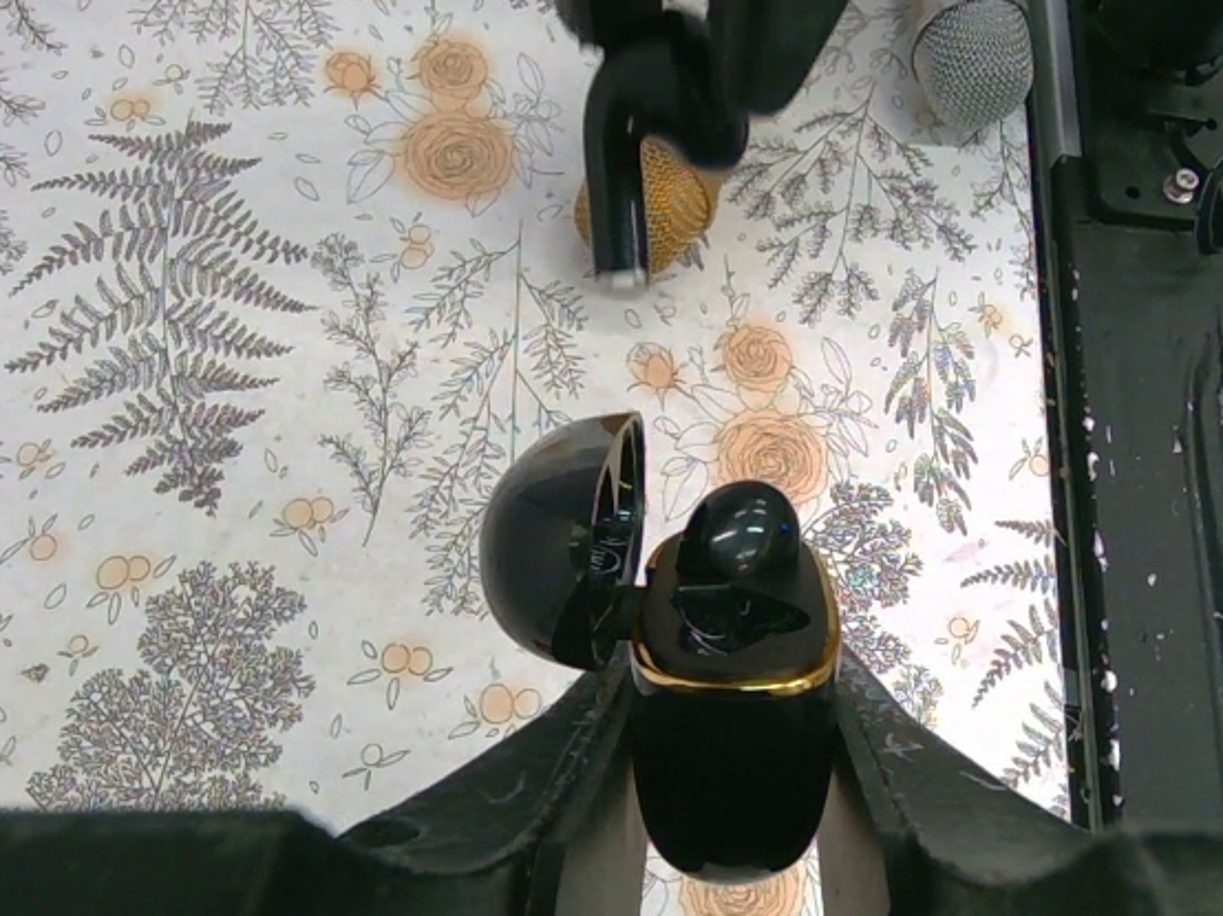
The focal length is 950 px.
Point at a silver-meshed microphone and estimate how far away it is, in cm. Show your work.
Position in the image: (972, 54)
Endpoints: (912, 64), (1032, 64)
Apparent span = 1032 − 912 = 120 px
Actual span ≈ 4.7 cm
Depth = focal length × actual span / apparent span = 950 × 4.7 / 120 = 37.2 cm
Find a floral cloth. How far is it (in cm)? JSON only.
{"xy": [213, 318], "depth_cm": 33.7}
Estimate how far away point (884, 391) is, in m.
0.36
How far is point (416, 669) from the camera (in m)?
0.31
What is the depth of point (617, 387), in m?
0.35
